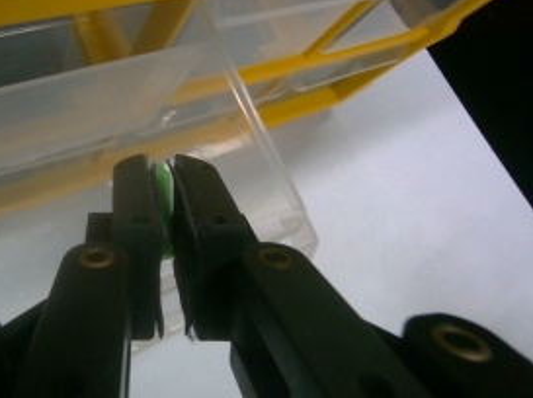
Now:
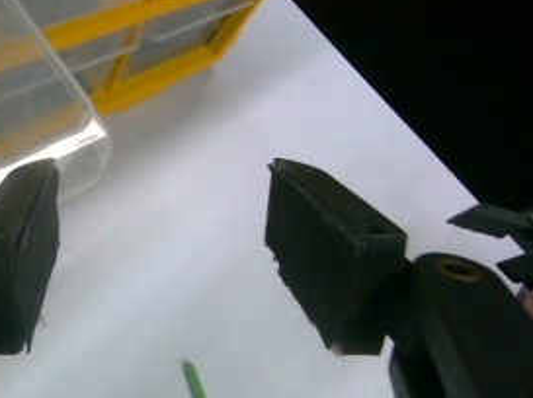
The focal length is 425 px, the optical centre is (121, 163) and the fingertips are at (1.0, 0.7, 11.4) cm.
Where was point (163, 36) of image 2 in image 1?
[306, 87]
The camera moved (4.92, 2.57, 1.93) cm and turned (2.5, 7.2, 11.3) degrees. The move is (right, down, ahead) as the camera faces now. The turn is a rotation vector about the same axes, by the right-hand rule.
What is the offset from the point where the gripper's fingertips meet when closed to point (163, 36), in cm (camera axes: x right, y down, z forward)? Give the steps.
In image 1: (306, 87)
Lens distortion: small
Corrected for the turn = (306, 87) rotated by (-2.5, -7.2, -11.3) degrees = (229, 81)
Shift in x = 229 - 163 = 66 px
Pixels from centre = 229 - 121 = 108 px
Depth = (focal length · move right - pixels from centre · move ahead) / shift = (425 · 4.92 - 108 · 1.93) / 66 = (2091 - 208.44) / 66 = 1882.56 / 66 = 28.5 cm
Right of the camera = (x - centre x) · depth / focal length = (163 - 121) · 28.5 / 425 = 2.8 cm
Down from the camera = (y - centre y) · depth / focal length = (36 - 163) · 28.5 / 425 = -8.5 cm
From the fingertips = (right, down, depth) - fingertips = (2.8, -8.5, 28.5) - (1.0, 0.7, 11.4) = (1.8, -9.2, 17.1) cm
If I closed now, would that point be between the fingertips? no
